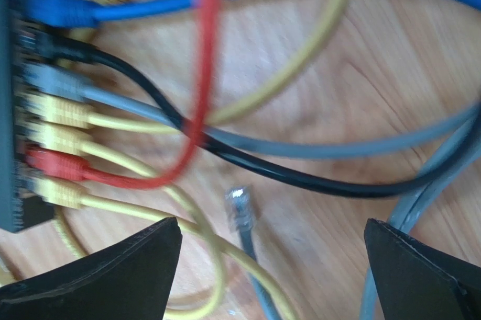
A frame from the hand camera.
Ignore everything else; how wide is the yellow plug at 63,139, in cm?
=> Around 1.3 centimetres, I'd say.
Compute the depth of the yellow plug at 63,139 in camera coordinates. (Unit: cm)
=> Somewhere near 16.6 centimetres.
